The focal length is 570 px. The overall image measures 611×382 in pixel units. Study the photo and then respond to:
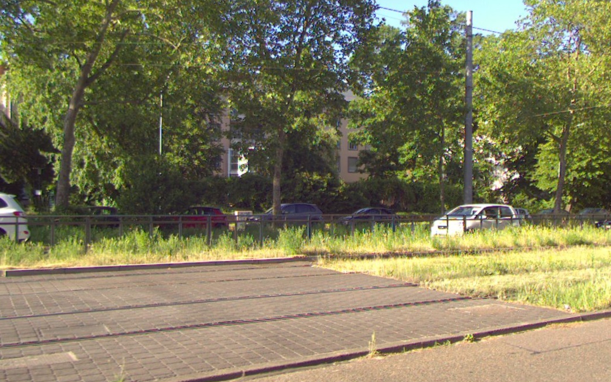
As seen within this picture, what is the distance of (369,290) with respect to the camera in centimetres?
838

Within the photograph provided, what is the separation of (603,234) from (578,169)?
37375 millimetres

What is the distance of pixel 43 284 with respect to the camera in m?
8.45

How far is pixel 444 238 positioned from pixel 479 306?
860 cm

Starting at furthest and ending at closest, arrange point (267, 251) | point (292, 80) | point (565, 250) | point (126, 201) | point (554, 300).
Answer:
1. point (292, 80)
2. point (126, 201)
3. point (565, 250)
4. point (267, 251)
5. point (554, 300)

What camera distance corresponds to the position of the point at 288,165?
148ft

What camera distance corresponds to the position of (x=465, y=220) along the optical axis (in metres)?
20.9

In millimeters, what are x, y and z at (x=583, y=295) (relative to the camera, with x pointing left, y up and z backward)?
(-3743, -1359, -7930)

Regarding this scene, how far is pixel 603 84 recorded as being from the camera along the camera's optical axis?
3604 centimetres

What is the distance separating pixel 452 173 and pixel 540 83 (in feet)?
67.9

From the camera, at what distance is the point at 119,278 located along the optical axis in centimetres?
923

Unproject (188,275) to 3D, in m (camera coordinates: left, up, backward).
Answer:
(1.98, -1.37, -9.57)

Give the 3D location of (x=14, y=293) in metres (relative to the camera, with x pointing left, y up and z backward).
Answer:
(3.94, -1.33, -7.57)

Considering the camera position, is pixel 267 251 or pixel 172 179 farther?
pixel 172 179

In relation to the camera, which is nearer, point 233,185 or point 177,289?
point 177,289

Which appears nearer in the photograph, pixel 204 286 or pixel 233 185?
pixel 204 286

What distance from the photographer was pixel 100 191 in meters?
41.1

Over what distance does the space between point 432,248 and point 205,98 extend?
160ft

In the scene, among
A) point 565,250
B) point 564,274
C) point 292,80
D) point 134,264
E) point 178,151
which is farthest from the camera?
point 178,151

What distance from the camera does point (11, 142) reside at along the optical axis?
4758cm

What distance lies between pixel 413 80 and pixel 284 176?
14323 millimetres

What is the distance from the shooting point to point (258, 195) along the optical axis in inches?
1700

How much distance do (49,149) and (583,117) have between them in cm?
3949
